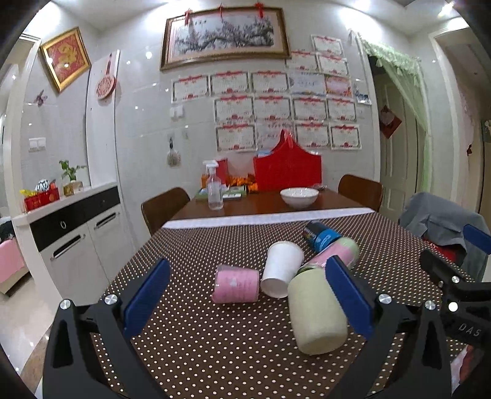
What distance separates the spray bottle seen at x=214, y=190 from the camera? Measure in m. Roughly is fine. 0.83 m
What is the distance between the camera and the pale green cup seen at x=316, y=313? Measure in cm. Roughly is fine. 18 cm
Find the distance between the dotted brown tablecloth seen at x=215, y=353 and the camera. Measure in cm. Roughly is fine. 19 cm
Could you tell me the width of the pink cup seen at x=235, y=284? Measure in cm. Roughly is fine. 7 cm
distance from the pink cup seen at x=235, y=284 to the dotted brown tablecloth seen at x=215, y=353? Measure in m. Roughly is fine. 0.11 m
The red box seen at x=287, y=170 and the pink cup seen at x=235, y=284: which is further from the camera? the red box
